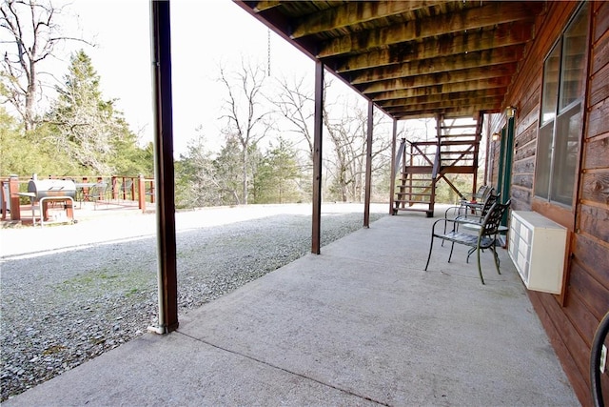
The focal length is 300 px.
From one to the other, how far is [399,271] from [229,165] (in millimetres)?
16633

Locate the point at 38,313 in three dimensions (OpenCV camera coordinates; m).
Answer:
(-2.09, 0.86, 2.35)

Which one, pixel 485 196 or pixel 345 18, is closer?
pixel 345 18

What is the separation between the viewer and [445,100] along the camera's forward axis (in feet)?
20.0

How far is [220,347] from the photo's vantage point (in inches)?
70.7

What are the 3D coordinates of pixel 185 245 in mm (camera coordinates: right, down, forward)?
(-1881, 659, 4699)

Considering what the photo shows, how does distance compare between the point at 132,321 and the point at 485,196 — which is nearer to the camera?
the point at 132,321

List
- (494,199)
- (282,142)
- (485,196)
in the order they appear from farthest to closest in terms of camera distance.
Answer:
(282,142)
(485,196)
(494,199)

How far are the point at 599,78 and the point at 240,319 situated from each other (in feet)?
8.08

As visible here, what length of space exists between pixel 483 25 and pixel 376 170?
15082 mm

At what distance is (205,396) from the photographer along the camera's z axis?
1.39m

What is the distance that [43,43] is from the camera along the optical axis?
1156cm

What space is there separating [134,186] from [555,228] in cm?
1170

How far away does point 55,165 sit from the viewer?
11617 mm

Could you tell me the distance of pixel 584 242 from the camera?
1.48 m

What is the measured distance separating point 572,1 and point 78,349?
151 inches

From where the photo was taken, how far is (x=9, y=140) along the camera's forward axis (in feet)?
33.2

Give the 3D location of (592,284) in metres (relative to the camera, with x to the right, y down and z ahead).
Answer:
(1.30, 0.37, 1.35)

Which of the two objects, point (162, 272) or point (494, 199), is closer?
point (162, 272)

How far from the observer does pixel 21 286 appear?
2934mm

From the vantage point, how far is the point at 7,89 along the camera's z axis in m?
10.7

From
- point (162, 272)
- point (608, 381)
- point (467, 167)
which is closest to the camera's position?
point (608, 381)

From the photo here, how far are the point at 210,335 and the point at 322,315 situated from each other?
2.60 feet
